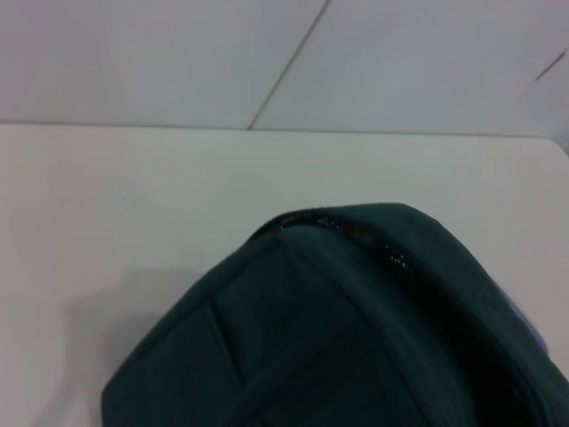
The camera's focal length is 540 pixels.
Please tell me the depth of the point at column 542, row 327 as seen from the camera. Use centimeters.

Roughly 55.8cm.

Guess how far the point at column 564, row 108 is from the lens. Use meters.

Roughly 0.781m.

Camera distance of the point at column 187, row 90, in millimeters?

Roughly 429mm.

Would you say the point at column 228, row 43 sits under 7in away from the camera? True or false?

False.

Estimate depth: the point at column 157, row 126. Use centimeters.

Roughly 45.4cm.

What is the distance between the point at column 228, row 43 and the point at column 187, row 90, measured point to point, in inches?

Roughly 2.0in.

